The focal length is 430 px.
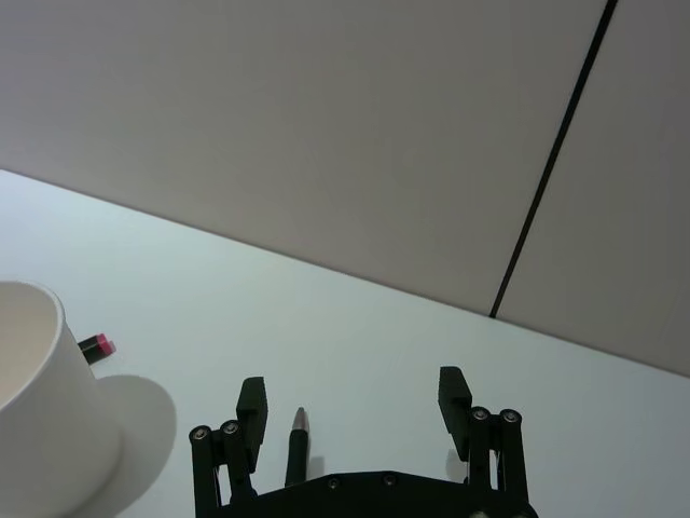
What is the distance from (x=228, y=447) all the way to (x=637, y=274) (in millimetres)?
252

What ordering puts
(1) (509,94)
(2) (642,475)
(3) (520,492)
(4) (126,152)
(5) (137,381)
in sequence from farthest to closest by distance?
1. (4) (126,152)
2. (5) (137,381)
3. (2) (642,475)
4. (1) (509,94)
5. (3) (520,492)

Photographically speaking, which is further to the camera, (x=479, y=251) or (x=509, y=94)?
(x=479, y=251)

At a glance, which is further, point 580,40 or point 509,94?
point 509,94

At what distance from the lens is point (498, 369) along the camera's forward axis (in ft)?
1.005

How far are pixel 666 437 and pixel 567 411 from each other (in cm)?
5.9

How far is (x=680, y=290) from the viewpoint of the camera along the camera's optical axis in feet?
0.819

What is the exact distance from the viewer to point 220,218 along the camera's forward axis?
15.89 inches

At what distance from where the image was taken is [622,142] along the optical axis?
8.31 inches

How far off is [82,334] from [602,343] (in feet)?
1.303

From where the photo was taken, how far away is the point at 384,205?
1.009ft

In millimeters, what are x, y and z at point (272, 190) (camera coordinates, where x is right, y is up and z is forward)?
(-56, 56, 347)

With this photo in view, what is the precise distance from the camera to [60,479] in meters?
0.215

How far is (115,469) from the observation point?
0.267 m

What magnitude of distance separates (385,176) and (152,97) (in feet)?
0.656

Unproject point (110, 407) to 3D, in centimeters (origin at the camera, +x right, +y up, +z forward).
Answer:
(-16.2, -10.4, 29.6)

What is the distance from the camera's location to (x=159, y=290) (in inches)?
14.34
